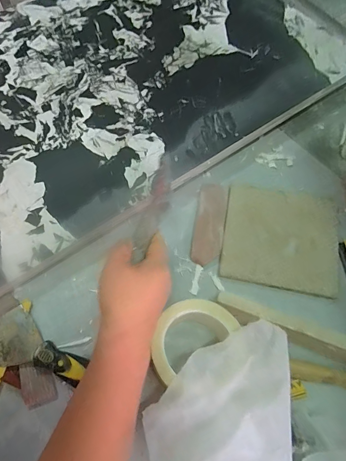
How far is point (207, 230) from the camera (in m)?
0.45
